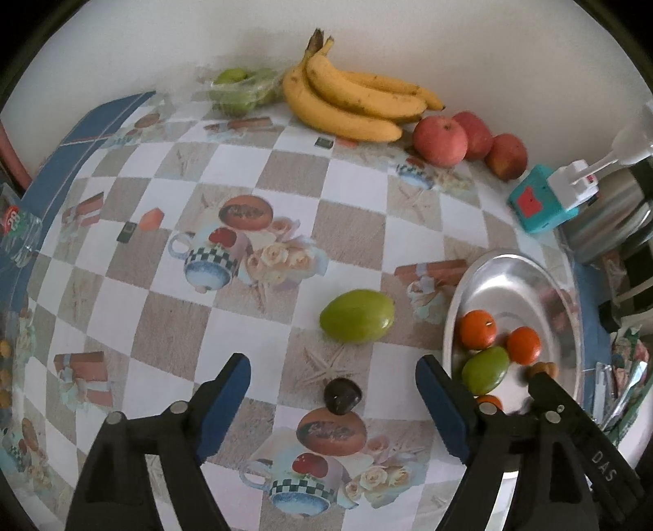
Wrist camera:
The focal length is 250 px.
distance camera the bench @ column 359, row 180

0.243 m

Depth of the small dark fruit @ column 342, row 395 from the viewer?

0.157 m

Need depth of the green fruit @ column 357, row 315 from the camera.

0.164 m

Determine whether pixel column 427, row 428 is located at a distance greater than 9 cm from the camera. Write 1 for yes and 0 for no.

1

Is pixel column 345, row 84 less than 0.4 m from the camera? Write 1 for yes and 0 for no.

1

